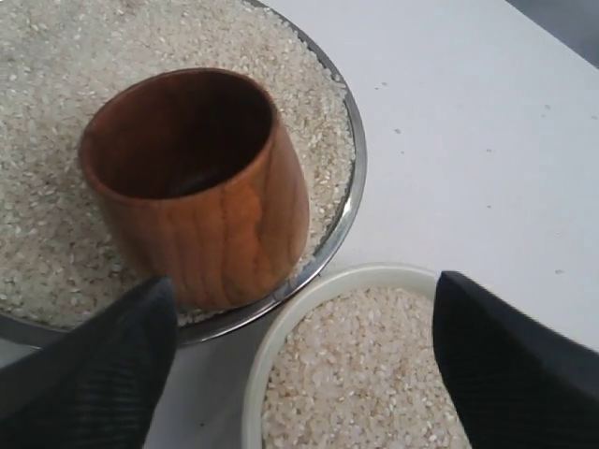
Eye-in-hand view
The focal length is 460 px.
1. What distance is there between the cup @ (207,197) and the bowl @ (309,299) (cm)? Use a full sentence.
Measured in 3D, the distance from the cup @ (207,197) to the bowl @ (309,299) is 7.6 centimeters.
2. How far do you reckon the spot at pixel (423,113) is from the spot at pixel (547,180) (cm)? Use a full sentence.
The straight-line distance between the spot at pixel (423,113) and the spot at pixel (547,180) is 9.6 centimeters.
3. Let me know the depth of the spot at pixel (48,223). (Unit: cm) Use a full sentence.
The photo places the spot at pixel (48,223) at a depth of 20.7 centimeters.
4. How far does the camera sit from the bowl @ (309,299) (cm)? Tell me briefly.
The depth of the bowl @ (309,299) is 18.9 centimeters.
